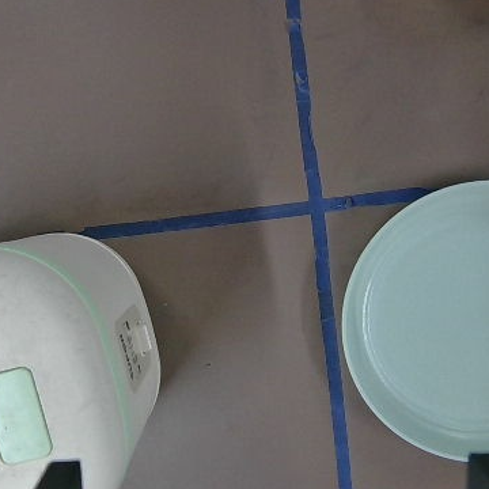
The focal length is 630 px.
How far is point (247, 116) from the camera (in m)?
0.462
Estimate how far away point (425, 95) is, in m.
0.451
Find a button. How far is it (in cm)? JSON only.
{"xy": [15, 416], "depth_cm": 30.0}
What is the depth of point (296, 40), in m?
0.454
